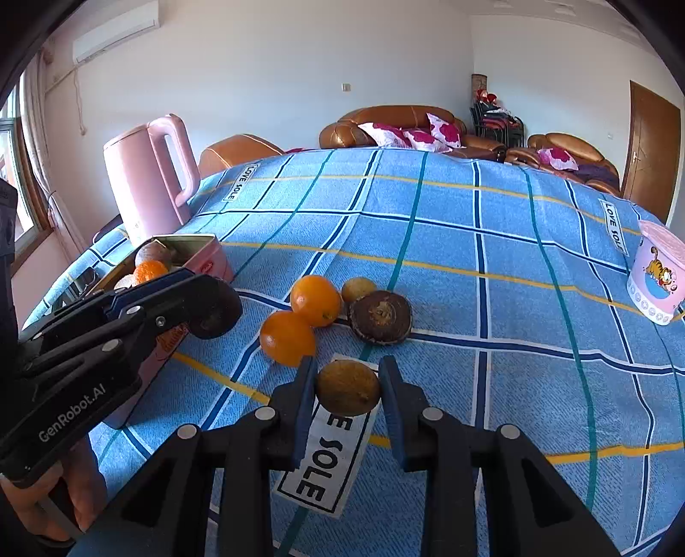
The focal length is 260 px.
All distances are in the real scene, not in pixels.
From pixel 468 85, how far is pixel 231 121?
346.1 cm

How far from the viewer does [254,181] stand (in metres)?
0.40

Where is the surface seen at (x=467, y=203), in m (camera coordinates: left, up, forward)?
(-0.152, 0.114, 0.289)

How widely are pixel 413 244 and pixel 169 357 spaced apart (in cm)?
24.9

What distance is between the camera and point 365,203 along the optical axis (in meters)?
0.31

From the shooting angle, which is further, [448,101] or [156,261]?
[448,101]

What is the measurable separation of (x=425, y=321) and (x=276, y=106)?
2508 millimetres

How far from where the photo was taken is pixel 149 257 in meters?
0.23

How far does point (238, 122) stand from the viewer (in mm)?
1779

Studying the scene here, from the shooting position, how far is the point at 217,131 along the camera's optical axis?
1.72 meters

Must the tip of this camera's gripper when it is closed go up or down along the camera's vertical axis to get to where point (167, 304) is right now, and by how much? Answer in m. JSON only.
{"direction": "up", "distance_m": 0.032}

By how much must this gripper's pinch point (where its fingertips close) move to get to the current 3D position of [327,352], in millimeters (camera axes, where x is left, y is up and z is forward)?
(13, -2, 41)

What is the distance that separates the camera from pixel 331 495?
102mm

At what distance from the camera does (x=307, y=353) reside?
155 millimetres

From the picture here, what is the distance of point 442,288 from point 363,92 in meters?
2.93

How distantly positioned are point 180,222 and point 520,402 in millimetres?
527

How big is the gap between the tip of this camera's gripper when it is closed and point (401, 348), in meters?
0.05

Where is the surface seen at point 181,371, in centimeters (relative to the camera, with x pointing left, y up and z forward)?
(12.5, -5.8, 16.5)

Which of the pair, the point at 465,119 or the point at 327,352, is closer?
the point at 327,352

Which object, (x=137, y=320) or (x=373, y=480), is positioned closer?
(x=137, y=320)

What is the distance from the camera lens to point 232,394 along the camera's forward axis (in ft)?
0.49

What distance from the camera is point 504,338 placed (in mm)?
157

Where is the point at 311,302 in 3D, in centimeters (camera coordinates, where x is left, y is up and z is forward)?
(2.3, -0.5, 17.5)

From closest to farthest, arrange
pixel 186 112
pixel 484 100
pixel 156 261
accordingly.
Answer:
pixel 156 261, pixel 186 112, pixel 484 100

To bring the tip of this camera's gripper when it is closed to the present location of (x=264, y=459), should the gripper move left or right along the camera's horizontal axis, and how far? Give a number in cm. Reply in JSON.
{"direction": "left", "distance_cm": 2.4}

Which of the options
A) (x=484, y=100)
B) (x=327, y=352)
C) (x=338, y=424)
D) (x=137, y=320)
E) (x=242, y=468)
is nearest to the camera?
(x=242, y=468)

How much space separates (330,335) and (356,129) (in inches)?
94.37
